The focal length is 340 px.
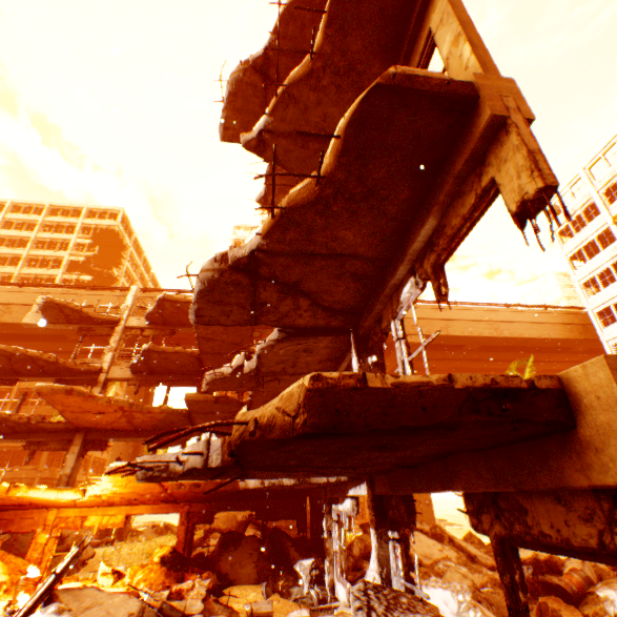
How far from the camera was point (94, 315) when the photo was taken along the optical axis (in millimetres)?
18291

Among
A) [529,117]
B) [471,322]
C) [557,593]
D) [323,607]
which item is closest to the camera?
[529,117]

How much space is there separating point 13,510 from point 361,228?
56.5 ft

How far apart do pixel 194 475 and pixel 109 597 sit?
181 inches

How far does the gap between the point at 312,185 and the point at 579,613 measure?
13.1 metres

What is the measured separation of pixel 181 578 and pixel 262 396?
246 inches

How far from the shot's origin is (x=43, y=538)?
12457mm

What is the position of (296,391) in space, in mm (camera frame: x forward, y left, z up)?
(2087, 71, -523)

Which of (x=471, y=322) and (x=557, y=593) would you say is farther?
(x=471, y=322)

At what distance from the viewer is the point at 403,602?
4.17 meters

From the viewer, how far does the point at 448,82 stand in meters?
3.24

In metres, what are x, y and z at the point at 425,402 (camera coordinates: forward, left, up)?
(2.01, -0.71, -0.57)

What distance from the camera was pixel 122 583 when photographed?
35.4ft

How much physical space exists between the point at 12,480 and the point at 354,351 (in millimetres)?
42804

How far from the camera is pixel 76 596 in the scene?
6.33 meters

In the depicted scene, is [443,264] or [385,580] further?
[385,580]

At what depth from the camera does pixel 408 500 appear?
189 inches

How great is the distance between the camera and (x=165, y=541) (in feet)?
64.6

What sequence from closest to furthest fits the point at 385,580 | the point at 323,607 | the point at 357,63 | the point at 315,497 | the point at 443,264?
the point at 443,264, the point at 385,580, the point at 357,63, the point at 323,607, the point at 315,497

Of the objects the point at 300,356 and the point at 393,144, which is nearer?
the point at 393,144

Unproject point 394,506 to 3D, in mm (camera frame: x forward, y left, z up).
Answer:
(5208, -1367, -3137)

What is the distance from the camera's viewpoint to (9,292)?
87.3 ft

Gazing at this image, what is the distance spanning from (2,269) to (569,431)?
193 feet
